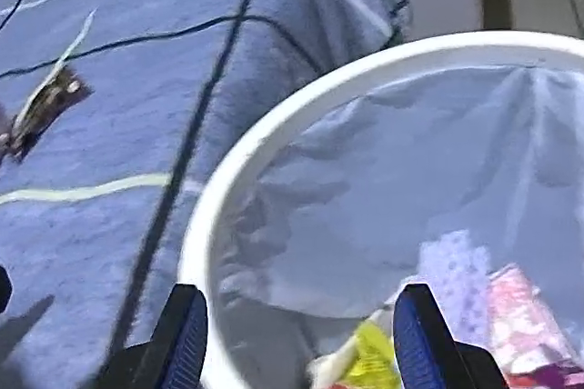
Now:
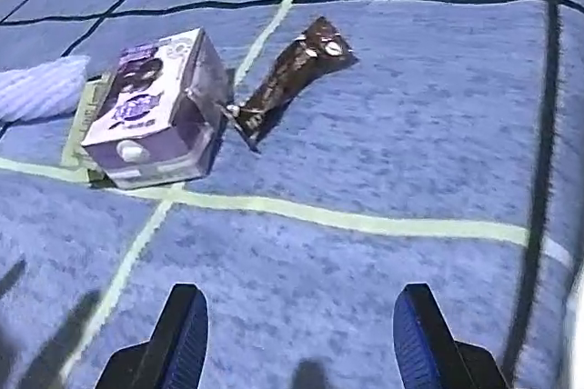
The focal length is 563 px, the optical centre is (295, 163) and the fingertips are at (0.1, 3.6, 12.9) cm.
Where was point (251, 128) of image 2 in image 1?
[15, 149]
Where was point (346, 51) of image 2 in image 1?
[82, 86]
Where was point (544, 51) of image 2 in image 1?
[218, 57]
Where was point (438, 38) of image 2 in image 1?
[148, 65]
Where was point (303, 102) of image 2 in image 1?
[54, 127]
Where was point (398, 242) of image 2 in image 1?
[91, 200]
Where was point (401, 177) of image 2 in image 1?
[99, 161]
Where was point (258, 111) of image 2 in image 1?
[18, 136]
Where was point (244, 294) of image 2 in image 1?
[0, 251]
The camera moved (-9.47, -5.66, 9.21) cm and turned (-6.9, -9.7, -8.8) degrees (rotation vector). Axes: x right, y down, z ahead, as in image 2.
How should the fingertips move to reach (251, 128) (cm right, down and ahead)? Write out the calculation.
In image 1: (15, 149)
Lens distortion: too large to triangulate
Depth ≈ 25.4 cm
Right of the camera = (x - centre x) * depth / focal length = (251 - 295) * 25.4 / 563 = -2.0 cm
Down from the camera = (y - centre y) * depth / focal length = (128 - 163) * 25.4 / 563 = -1.6 cm
Offset = (right, down, depth) - fingertips = (-2.0, -1.6, 25.4) - (0.1, 3.6, 12.9) = (-2.1, -5.2, 12.5) cm
Is that point where the fingertips would close? no
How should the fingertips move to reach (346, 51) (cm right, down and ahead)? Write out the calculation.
In image 1: (82, 86)
Lens distortion: too large to triangulate
Depth ≈ 27.4 cm
Right of the camera ≈ 2.5 cm
Down from the camera ≈ -5.6 cm
Offset = (right, down, depth) - fingertips = (2.5, -5.6, 27.4) - (0.1, 3.6, 12.9) = (2.4, -9.2, 14.5) cm
Is that point where the fingertips would close? no
